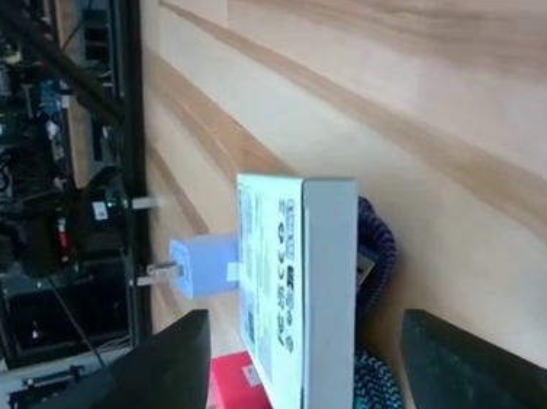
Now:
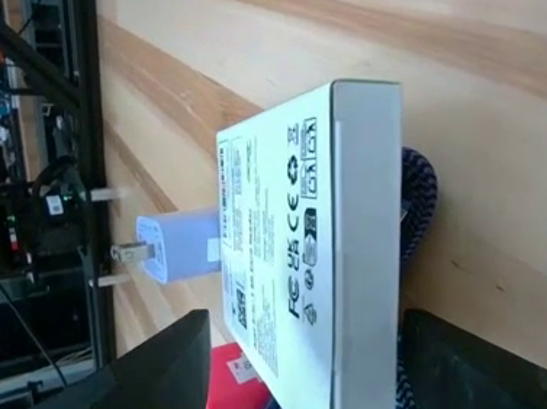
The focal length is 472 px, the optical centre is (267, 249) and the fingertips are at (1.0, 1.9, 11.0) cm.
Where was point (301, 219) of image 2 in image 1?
[285, 272]
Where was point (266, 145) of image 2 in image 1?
[266, 205]
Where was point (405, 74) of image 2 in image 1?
[378, 152]
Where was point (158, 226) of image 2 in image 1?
[186, 251]
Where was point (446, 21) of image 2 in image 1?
[406, 117]
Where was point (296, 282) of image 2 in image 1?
[282, 317]
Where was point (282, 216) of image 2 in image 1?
[274, 265]
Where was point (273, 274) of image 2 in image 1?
[269, 307]
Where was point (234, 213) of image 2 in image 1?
[247, 248]
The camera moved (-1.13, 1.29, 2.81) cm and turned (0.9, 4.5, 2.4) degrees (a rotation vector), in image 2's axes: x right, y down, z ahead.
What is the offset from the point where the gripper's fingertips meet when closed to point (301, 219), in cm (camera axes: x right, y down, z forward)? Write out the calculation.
In image 1: (285, 272)
Lens distortion: small
Without the rotation = (285, 272) rotated by (-0.9, -4.5, -2.4) degrees = (249, 279)
Parallax in y = 279 − 219 = 60 px
Pixels from centre = 279 − 249 = 30 px
Depth = (focal length × move down − pixels from centre × move ahead) ÷ parallax = (472 × 1.29 − 30 × 2.81) ÷ 60 = (608.88 − 84.3) ÷ 60 = 524.58 ÷ 60 = 8.7 cm
Right of the camera = (x − centre x) × depth ÷ focal length = (301 − 267) × 8.7 ÷ 472 = 0.6 cm
Down from the camera = (y − centre y) × depth ÷ focal length = (219 − 249) × 8.7 ÷ 472 = -0.6 cm
Offset = (right, down, depth) − fingertips = (0.6, -0.6, 8.7) − (1.0, 1.9, 11.0) = (-0.4, -2.5, -2.3) cm
Between the fingers? no
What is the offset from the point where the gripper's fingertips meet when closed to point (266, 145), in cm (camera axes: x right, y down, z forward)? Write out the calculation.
In image 1: (266, 205)
Lens distortion: small
Without the rotation = (266, 205) rotated by (-0.9, -4.5, -2.4) degrees = (227, 213)
Parallax in y = 213 − 145 = 68 px
Pixels from centre = 213 − 249 = -36 px
Depth = (focal length × move down − pixels from centre × move ahead) ÷ parallax = (472 × 1.29 − (-36) × 2.81) ÷ 68 = (608.88 − (-101.16)) ÷ 68 = 710.04 ÷ 68 = 10.4 cm
Right of the camera = (x − centre x) × depth ÷ focal length = (266 − 267) × 10.4 ÷ 472 = 0.0 cm
Down from the camera = (y − centre y) × depth ÷ focal length = (145 − 249) × 10.4 ÷ 472 = -2.3 cm
Offset = (right, down, depth) − fingertips = (0.0, -2.3, 10.4) − (1.0, 1.9, 11.0) = (-1.0, -4.2, -0.6) cm
Between the fingers? no
